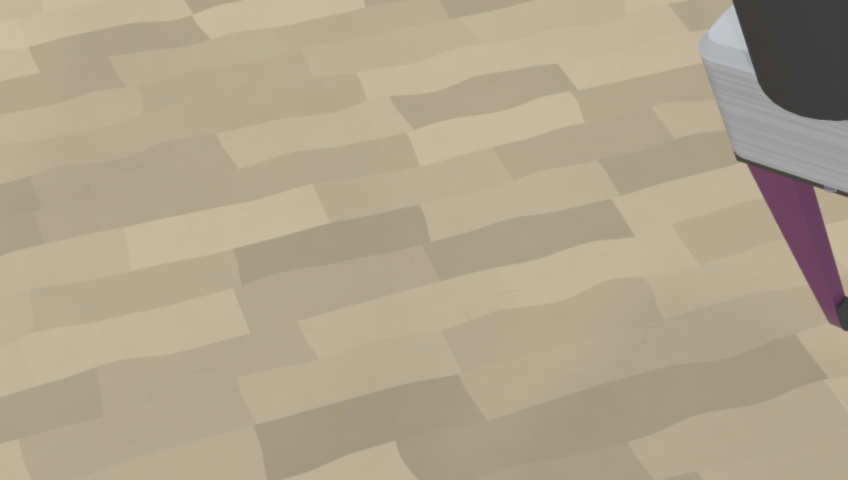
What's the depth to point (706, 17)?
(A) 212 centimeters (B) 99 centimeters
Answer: B
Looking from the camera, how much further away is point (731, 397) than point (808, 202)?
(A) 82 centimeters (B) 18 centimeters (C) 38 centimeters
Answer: B
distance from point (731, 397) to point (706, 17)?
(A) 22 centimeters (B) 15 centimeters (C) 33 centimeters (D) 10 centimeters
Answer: C
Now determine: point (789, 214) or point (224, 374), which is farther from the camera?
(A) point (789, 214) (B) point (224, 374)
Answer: B
